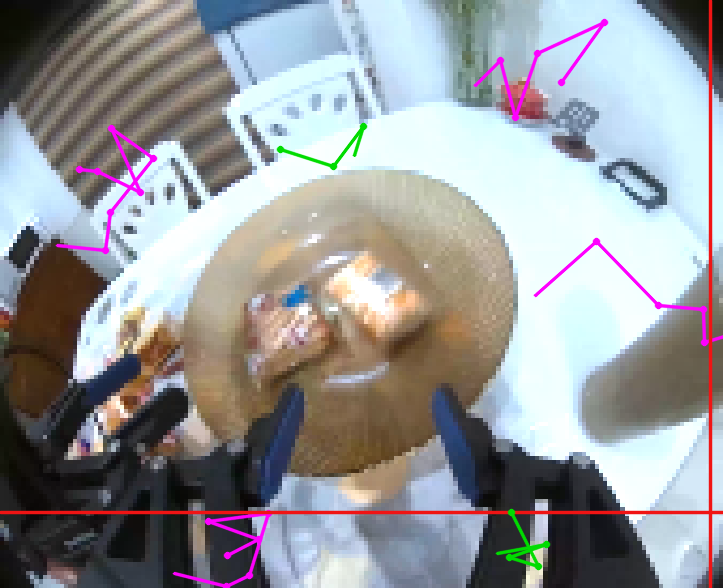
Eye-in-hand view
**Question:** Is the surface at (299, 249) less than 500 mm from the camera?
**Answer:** Yes

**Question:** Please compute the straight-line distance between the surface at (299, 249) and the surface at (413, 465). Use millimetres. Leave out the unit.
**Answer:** 236

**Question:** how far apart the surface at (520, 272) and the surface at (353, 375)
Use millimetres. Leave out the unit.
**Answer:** 193

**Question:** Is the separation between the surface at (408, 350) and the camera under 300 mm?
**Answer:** Yes

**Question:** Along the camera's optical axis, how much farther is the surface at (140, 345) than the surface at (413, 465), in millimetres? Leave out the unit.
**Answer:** 72

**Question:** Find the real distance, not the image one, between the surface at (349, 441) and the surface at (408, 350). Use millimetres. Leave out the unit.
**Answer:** 89

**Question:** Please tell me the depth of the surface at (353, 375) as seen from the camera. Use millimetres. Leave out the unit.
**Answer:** 229

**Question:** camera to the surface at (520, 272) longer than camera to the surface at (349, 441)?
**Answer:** Yes

